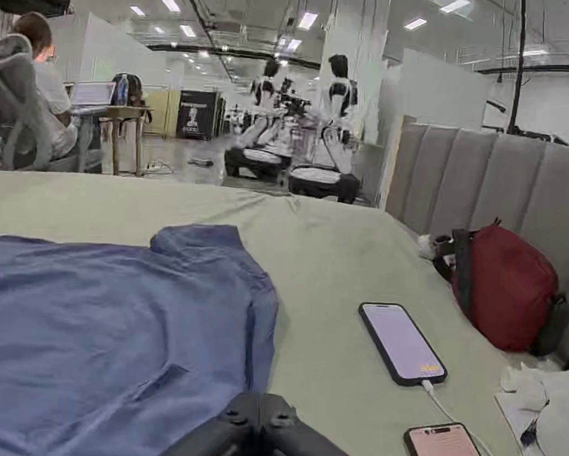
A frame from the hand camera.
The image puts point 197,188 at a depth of 1.0 m.
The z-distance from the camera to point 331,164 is 3.7 m.
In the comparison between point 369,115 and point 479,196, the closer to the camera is point 479,196.
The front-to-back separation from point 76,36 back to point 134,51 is 1.5 m.
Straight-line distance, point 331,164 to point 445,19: 5.7 m.
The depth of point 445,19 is 5.8 m.
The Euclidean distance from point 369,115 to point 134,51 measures 6.3 m.
